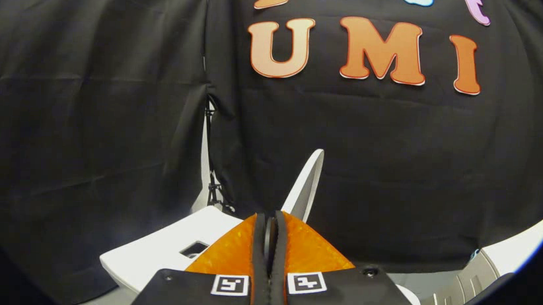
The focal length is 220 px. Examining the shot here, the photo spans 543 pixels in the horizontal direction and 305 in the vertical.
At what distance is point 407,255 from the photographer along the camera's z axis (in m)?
0.954

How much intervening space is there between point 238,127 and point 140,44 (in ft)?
2.480

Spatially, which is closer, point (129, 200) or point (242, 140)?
point (129, 200)

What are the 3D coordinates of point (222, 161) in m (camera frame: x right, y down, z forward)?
(-0.305, 0.068, 1.326)

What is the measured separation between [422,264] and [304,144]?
3.878 ft

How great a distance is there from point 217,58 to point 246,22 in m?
0.299

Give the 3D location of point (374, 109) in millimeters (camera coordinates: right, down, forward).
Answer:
(456, -208, 859)

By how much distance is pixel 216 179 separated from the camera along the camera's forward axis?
4.506 ft

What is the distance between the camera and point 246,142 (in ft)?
4.076

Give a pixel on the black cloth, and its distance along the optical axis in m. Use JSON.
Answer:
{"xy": [91, 115], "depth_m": 0.558}

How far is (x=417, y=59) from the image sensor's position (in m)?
0.709

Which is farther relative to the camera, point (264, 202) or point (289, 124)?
point (264, 202)

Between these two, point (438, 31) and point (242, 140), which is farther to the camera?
point (242, 140)

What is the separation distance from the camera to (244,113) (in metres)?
1.165

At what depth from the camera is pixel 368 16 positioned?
0.739 m

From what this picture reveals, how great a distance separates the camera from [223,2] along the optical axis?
1000 mm

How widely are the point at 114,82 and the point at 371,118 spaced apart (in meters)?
1.082

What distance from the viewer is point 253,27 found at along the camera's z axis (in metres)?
0.985
